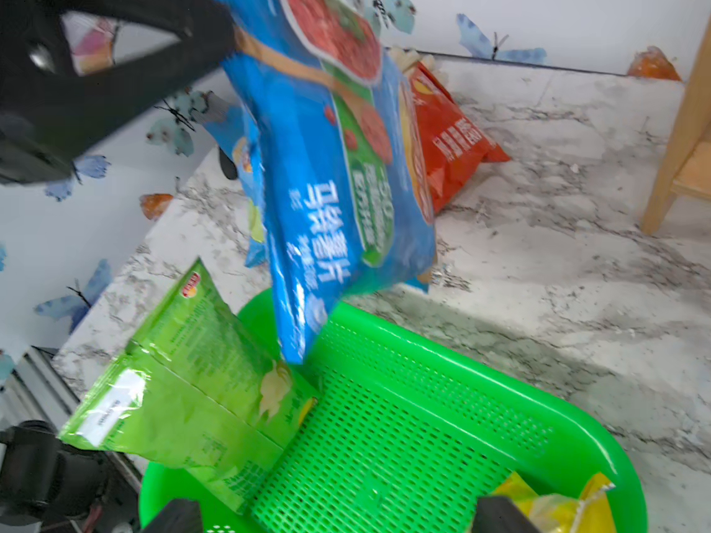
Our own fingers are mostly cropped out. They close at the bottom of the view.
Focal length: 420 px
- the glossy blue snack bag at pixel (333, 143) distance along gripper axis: 0.103 meters
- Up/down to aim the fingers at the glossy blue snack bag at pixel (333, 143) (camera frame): Up
